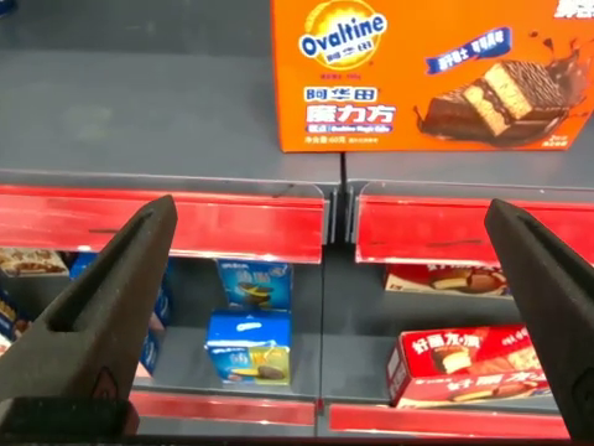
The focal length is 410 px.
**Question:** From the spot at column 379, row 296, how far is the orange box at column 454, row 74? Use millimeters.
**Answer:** 466 mm

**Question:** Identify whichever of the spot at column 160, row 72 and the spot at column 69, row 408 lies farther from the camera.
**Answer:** the spot at column 160, row 72

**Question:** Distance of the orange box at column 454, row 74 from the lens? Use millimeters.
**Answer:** 205 mm

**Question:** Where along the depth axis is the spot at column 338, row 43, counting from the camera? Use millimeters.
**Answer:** 194 mm

